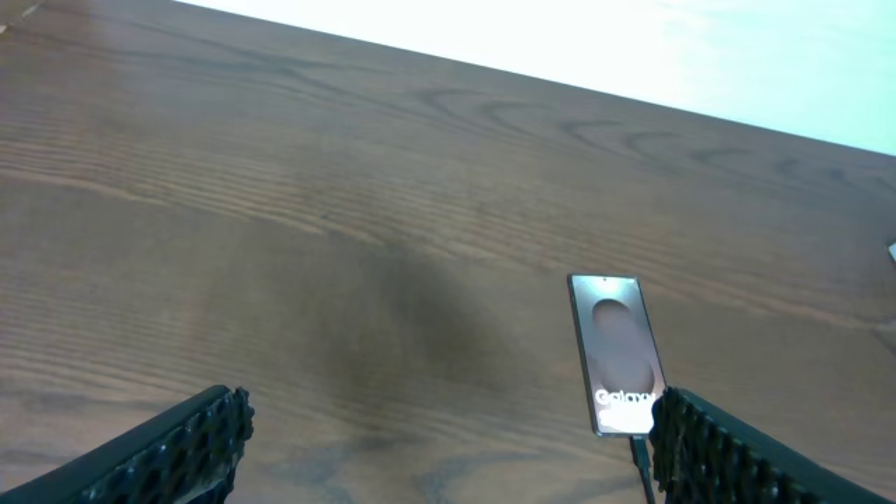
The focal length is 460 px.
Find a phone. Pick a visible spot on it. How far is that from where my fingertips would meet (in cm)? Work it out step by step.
Where the fingertips would meet: pixel (446, 413), depth ≈ 9.5 cm
Phone: pixel (618, 345), depth ≈ 44.7 cm
Forward = object depth - fingertip depth = 44.7 - 9.5 = 35.2 cm
Right of the fingertips ≈ 16.5 cm
Down from the fingertips ≈ 5.8 cm
Total distance = sqrt(forward^2 + right^2 + down^2) = sqrt(35.2^2 + 16.5^2 + 5.8^2) = 39.3 cm
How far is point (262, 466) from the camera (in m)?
0.34
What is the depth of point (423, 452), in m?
0.36
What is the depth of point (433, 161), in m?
0.55
